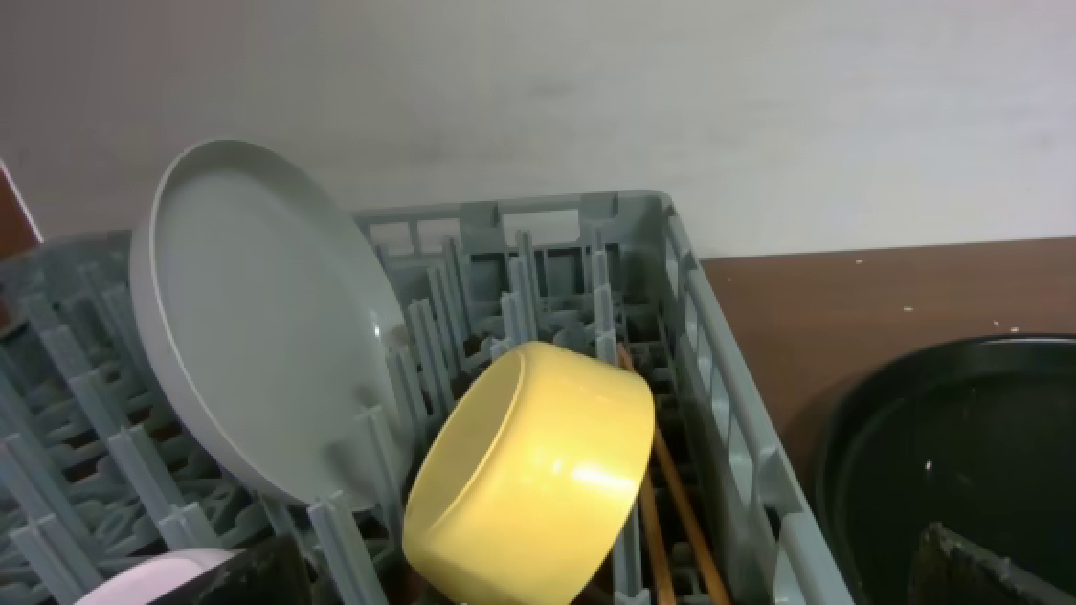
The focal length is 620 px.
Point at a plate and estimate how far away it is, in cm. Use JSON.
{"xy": [251, 328], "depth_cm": 28.6}
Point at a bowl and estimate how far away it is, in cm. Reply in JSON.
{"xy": [537, 477], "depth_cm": 19.7}
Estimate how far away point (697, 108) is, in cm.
55.1
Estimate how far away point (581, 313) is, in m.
0.50
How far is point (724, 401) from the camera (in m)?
0.27
